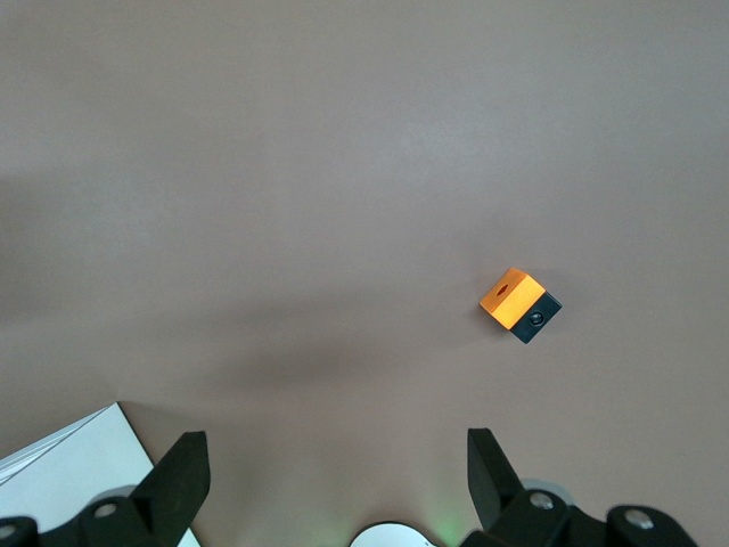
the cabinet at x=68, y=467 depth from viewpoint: 568 millimetres
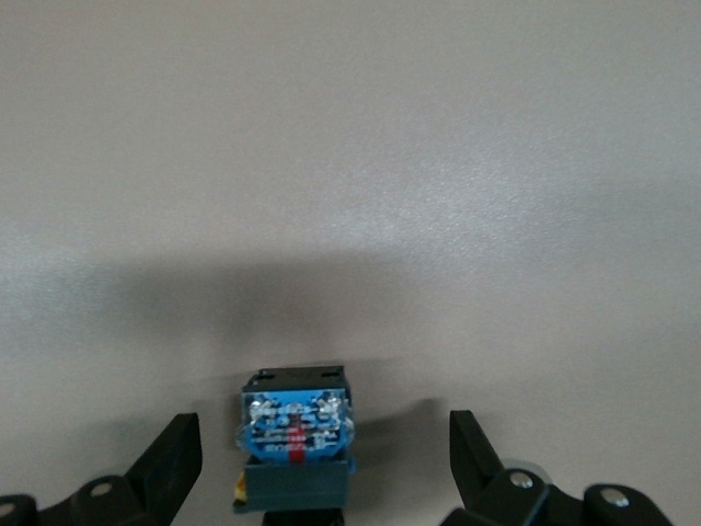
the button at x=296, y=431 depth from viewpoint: 133 millimetres
